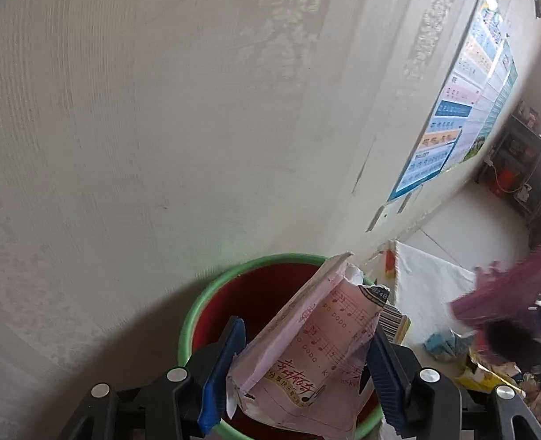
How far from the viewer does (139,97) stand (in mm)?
155

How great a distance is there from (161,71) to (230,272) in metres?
0.24

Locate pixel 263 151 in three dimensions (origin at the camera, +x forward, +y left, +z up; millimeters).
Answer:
(266, 8, 68)

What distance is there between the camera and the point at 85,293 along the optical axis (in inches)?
8.38

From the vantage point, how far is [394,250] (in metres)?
0.42

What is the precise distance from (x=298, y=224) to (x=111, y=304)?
279mm

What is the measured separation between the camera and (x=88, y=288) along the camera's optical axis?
0.700ft

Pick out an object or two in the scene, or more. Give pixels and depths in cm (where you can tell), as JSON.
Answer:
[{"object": "bin", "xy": [260, 438]}, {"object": "pale pink snack bag", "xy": [303, 352], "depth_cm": 9.0}, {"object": "wall", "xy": [126, 135], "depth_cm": 16.6}, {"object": "poster", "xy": [462, 103], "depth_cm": 54.3}]

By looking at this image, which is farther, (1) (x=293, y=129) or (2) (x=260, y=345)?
(1) (x=293, y=129)

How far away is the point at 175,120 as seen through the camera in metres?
0.18

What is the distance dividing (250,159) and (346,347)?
0.21 m

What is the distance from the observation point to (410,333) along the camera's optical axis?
30.8 cm

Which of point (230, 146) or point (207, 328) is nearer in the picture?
point (230, 146)

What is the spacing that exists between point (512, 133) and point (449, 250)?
1.63 meters

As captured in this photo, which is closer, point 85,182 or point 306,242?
point 85,182

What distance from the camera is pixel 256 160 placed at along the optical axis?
0.878 ft

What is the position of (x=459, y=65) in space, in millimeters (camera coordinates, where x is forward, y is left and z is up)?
(391, -364, 337)

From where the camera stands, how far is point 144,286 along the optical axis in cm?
26.7
